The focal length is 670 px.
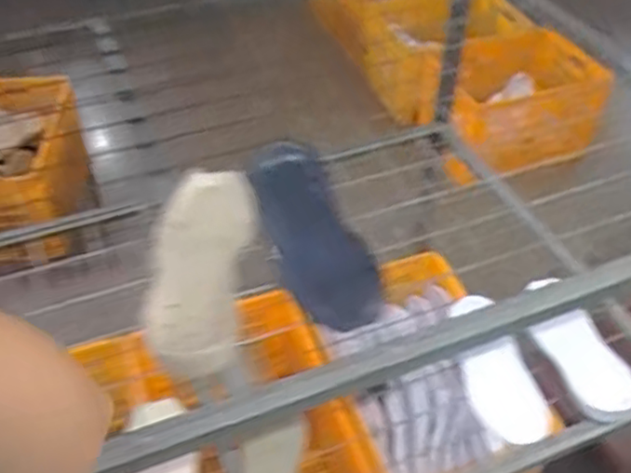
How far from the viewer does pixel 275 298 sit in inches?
27.78

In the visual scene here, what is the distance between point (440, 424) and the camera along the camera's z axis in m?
1.660

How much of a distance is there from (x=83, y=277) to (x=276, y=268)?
237 millimetres

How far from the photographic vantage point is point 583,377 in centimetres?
112.3

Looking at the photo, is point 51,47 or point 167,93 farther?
point 51,47

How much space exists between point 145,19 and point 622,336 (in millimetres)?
1065

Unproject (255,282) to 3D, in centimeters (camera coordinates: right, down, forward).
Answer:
(-6.6, 5.1, 73.7)

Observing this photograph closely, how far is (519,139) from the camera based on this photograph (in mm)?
2474

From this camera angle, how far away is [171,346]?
666 mm

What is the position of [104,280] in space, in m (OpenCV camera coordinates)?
(-0.244, 0.051, 0.769)

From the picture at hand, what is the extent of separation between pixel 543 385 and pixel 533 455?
0.408ft

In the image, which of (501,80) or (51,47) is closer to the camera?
(51,47)

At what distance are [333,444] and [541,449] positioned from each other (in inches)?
13.32

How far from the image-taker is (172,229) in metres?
0.811

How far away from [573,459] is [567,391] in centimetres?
72.8

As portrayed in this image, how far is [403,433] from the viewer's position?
1669 millimetres

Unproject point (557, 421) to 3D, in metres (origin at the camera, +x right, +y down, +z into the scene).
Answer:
(0.413, 0.315, 1.133)

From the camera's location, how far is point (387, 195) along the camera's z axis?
2.868 ft

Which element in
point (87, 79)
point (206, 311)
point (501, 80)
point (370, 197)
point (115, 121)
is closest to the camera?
point (206, 311)

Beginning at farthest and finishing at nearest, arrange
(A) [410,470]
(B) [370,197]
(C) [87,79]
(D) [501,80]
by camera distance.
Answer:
(D) [501,80] > (A) [410,470] > (C) [87,79] > (B) [370,197]

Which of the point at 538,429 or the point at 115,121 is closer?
the point at 115,121

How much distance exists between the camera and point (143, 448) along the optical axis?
0.617 metres

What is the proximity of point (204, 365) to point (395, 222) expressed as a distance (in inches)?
14.52
